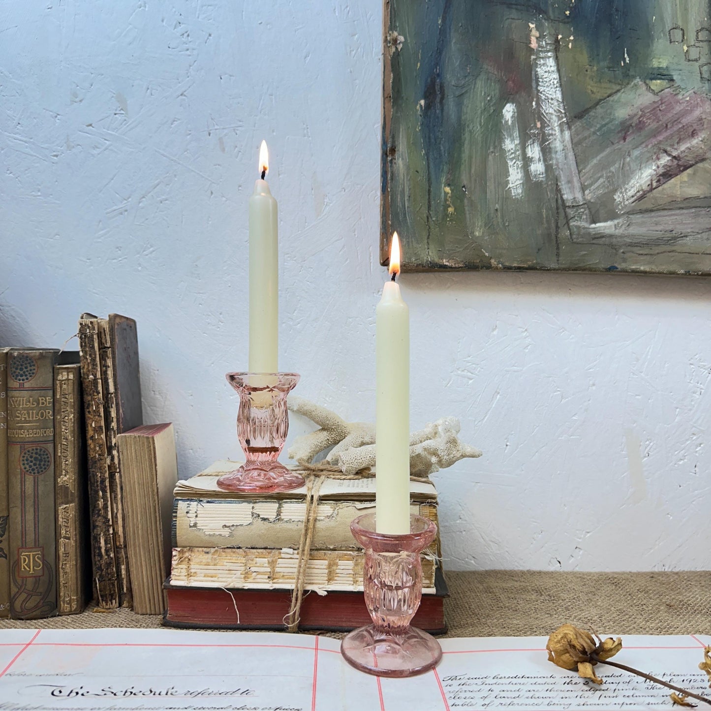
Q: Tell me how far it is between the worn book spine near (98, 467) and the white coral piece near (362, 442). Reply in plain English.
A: About 20.4 centimeters apart.
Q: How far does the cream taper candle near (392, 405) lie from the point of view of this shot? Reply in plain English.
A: Close to 55.1 centimeters.
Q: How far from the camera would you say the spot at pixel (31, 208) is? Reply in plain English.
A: Its depth is about 79.3 centimeters.
